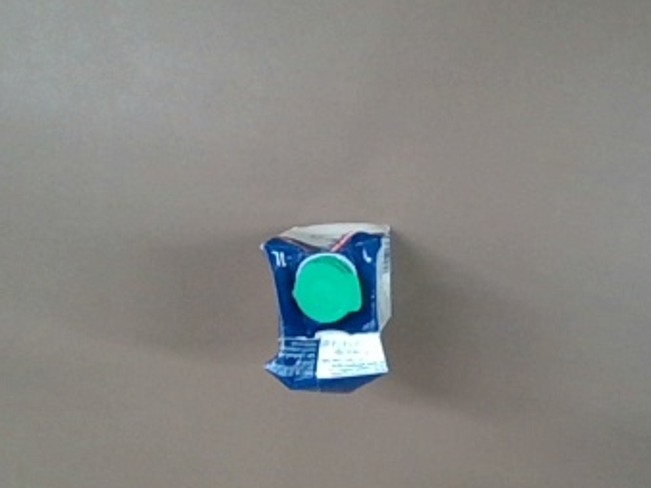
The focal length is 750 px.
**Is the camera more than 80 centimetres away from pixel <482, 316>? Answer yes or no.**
No.

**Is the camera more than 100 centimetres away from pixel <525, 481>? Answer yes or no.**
No.

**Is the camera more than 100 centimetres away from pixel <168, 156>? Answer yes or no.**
No.

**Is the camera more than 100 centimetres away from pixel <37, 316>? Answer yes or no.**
No.

